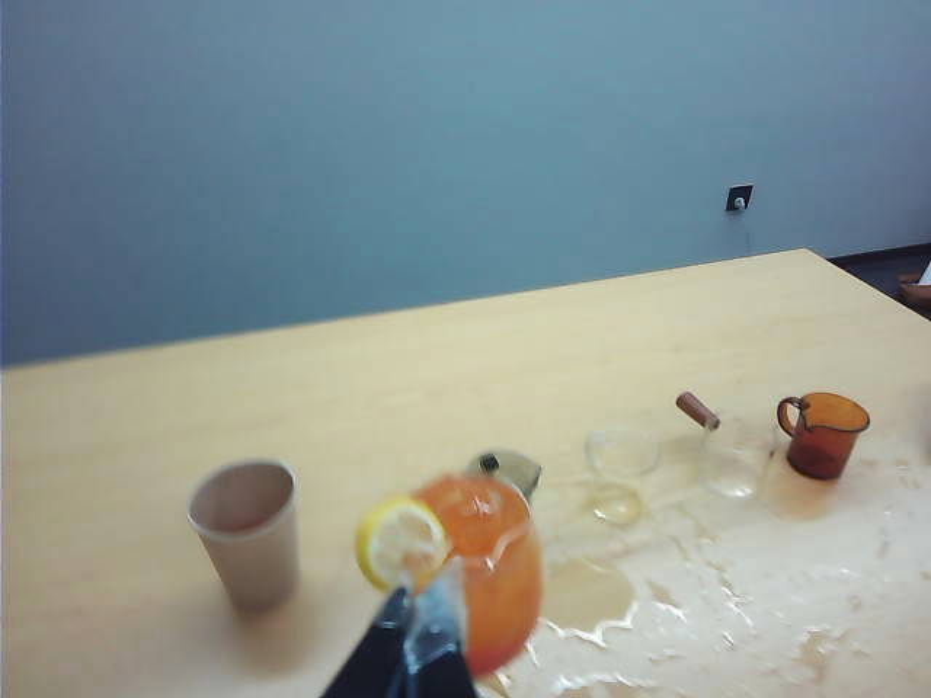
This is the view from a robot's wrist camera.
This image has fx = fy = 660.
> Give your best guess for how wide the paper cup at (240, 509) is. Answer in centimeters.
Maybe 6.4 cm.
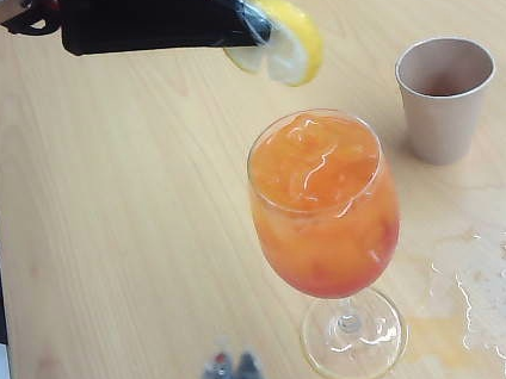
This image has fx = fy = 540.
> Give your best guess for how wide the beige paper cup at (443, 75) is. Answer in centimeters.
Maybe 6.8 cm.
